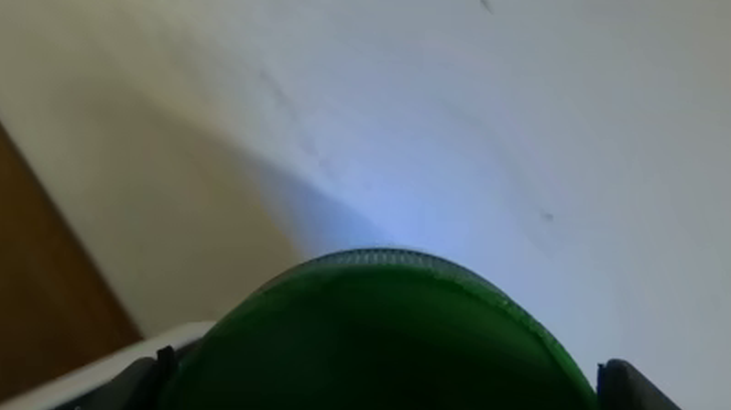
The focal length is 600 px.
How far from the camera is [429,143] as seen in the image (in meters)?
0.210

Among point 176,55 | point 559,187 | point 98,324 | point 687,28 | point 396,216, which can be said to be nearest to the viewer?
point 687,28

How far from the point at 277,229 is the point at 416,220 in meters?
0.064

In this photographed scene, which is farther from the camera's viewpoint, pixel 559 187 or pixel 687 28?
pixel 559 187

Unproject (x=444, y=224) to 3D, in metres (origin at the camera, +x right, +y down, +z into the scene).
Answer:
(0.029, 0.007, 0.216)

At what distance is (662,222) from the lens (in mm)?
181

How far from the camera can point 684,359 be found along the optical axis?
0.189 meters

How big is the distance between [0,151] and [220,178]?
127 mm

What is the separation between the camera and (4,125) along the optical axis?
0.309m

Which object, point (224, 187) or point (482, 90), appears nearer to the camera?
point (482, 90)

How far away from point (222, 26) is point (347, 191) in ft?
0.277

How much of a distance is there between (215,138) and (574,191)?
148 millimetres

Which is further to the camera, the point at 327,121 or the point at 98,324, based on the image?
the point at 98,324

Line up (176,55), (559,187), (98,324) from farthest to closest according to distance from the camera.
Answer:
(98,324)
(176,55)
(559,187)

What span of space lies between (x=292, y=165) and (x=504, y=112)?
89mm

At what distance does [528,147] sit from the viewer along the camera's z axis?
0.194 m

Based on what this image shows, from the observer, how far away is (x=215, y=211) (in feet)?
0.868

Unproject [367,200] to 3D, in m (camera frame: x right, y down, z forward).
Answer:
(0.001, -0.002, 0.228)

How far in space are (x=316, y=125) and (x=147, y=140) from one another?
3.61 inches

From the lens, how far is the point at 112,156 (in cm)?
28.7

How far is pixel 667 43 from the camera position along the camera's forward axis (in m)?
0.168

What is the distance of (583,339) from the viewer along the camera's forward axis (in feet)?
0.664

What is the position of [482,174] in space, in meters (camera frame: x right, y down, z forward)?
(0.040, -0.011, 0.204)
